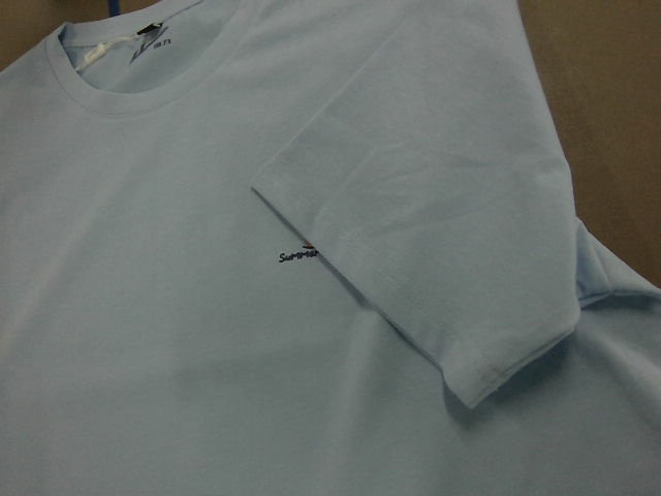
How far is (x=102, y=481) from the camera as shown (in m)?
0.26

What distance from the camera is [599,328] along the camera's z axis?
0.681ft

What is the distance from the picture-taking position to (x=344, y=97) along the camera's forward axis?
0.28 metres

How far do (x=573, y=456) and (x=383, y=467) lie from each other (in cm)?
8.0

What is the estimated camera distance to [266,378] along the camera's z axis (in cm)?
24.8

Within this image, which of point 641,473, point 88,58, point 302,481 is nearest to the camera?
point 641,473

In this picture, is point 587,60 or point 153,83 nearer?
point 587,60

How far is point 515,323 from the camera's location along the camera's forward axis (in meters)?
0.21

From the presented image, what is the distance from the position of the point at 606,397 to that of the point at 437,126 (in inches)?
5.99

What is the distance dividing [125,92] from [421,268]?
0.826 ft

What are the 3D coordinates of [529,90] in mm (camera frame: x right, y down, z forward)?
(102, -80, 245)

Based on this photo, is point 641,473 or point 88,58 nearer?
point 641,473

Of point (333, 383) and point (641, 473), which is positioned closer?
point (641, 473)

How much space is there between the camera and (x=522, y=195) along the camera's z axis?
0.757ft

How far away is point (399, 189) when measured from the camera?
0.832 ft

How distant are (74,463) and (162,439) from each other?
58mm

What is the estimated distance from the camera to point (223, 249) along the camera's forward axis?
0.915 feet

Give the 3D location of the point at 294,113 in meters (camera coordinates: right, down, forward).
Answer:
(-0.023, -0.081, 0.291)

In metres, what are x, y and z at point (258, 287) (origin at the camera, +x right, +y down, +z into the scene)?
(-0.040, 0.023, 0.265)

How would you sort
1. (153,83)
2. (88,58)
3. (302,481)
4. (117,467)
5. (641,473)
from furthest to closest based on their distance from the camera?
(88,58) → (153,83) → (117,467) → (302,481) → (641,473)

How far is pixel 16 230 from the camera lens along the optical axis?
13.22 inches

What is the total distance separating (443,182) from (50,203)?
26.9 cm

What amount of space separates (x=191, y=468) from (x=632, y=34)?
318 millimetres
